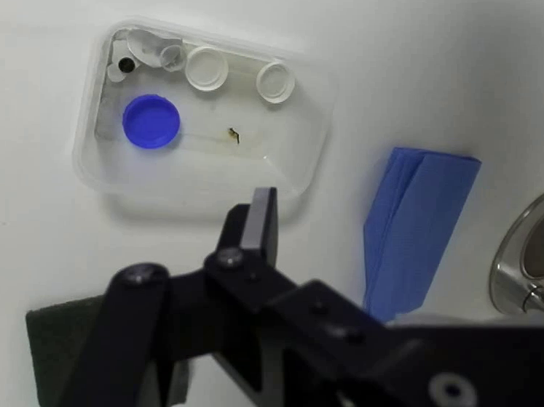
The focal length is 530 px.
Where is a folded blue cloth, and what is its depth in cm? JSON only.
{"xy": [418, 232], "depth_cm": 54.3}
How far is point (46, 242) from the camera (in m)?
0.39
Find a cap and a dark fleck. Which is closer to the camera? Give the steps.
Cap: pixel (151, 121), depth: about 38.3 cm
Dark fleck: pixel (234, 135), depth: about 42.4 cm
Compare the depths: 38.3 < 42.4
Closer: cap
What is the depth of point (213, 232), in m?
0.45
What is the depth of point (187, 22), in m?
0.38
